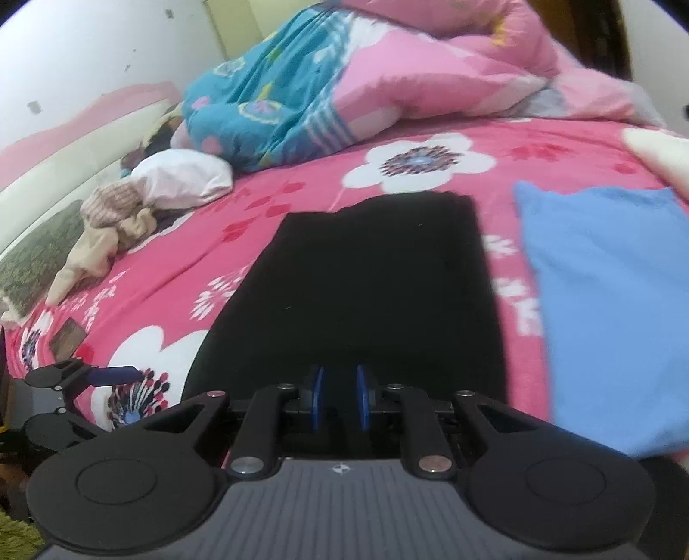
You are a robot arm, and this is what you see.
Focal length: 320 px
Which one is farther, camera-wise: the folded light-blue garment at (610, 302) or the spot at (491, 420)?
Looks like the folded light-blue garment at (610, 302).
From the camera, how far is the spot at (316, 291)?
I'd estimate 10.3 in.
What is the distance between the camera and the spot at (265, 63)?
27.7 in.
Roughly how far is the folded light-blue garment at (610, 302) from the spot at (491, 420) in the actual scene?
About 6.2 in.
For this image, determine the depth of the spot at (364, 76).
I'd estimate 20.7 in.
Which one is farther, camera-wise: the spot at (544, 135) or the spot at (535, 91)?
My answer is the spot at (535, 91).
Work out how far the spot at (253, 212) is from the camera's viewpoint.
Close to 20.1 in.
